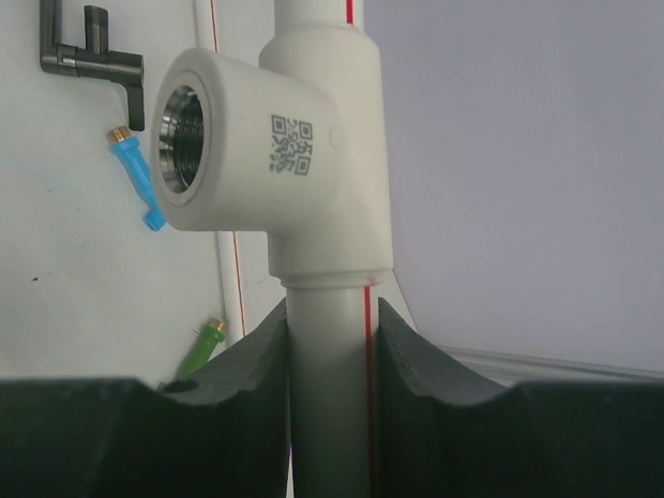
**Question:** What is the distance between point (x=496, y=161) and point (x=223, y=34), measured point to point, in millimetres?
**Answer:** I get 395 millimetres.

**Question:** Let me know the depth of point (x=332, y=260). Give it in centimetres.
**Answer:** Close to 10.4 centimetres.

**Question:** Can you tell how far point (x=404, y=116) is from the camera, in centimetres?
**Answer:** 59.6 centimetres.

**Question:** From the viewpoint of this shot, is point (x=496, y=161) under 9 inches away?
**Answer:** no

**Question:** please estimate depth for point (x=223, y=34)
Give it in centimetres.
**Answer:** 54.9 centimetres or so.

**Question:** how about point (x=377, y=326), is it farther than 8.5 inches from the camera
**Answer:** no

